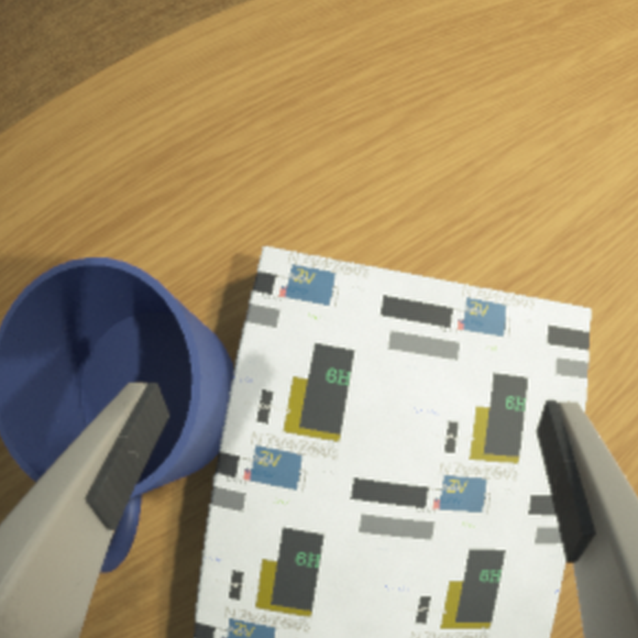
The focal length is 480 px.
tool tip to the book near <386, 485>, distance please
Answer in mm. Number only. 116
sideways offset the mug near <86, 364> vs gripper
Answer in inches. left by 5.8
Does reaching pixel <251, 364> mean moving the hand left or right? left
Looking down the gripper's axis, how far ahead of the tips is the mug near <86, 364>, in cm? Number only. 8.8
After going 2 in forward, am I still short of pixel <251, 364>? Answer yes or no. yes
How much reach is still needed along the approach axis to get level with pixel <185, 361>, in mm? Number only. 100
